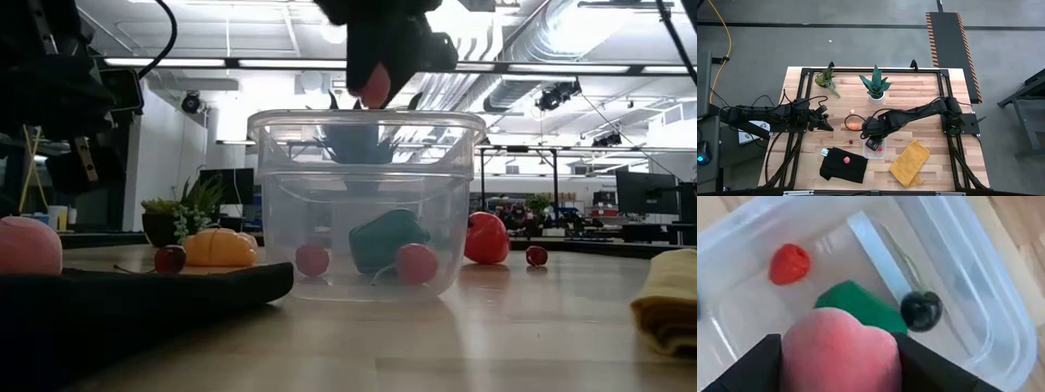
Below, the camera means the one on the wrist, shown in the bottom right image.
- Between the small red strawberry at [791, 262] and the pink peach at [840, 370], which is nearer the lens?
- The pink peach.
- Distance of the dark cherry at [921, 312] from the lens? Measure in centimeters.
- 22.5 cm.
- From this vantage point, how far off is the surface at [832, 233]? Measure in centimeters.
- 23.8 cm.
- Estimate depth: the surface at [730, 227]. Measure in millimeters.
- 152 mm.
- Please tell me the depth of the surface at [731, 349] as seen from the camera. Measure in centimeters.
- 24.5 cm.
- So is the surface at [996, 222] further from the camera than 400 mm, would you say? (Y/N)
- N.
